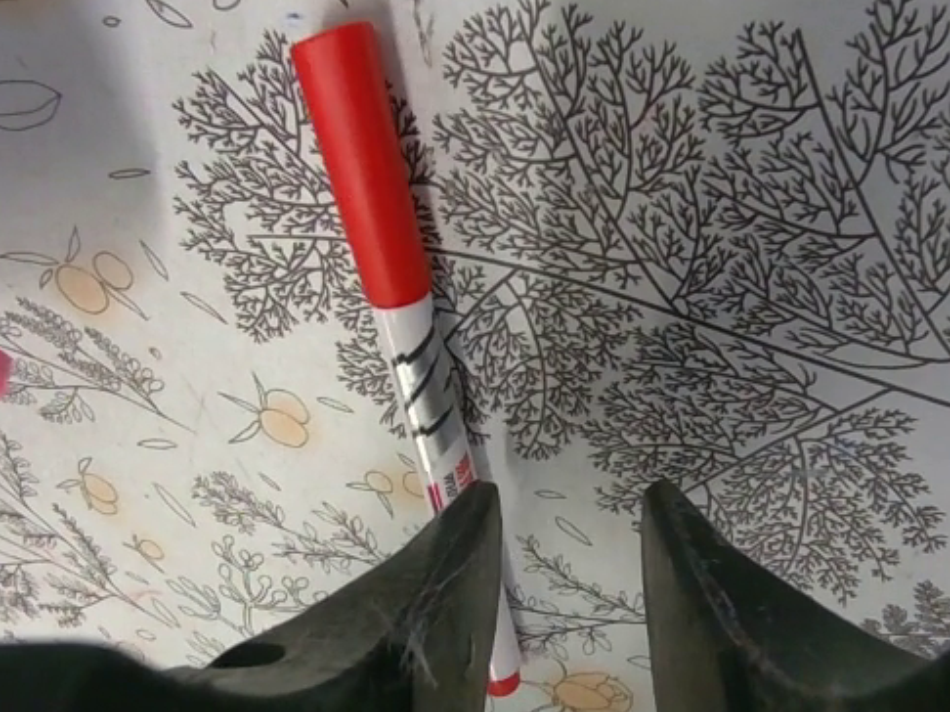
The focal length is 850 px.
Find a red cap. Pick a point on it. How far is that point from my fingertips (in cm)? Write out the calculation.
Where the fingertips would meet: pixel (567, 500), depth ≈ 14.9 cm
Red cap: pixel (337, 57), depth ≈ 11.6 cm
Forward = object depth − fingertip depth = 11.6 − 14.9 = -3.3 cm
Right of the fingertips ≈ -3.2 cm
Down from the fingertips ≈ -6.5 cm
Straight-line distance = √(forward² + right² + down²) = √((-3.3)² + (-3.2)² + (-6.5)²) = 8.0 cm
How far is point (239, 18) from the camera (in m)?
0.13
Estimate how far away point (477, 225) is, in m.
0.13
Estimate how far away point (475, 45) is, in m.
0.12
